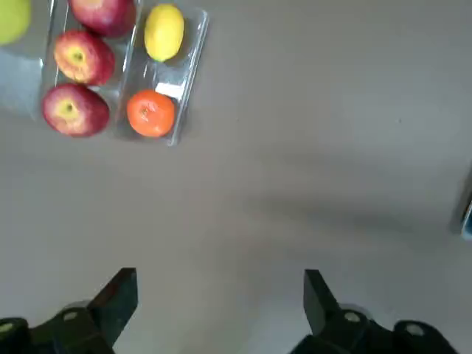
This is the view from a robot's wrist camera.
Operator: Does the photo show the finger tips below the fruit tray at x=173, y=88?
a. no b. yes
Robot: b
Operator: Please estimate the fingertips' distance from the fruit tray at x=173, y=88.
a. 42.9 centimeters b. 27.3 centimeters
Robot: a
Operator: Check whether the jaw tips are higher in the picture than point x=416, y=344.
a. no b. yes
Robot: b
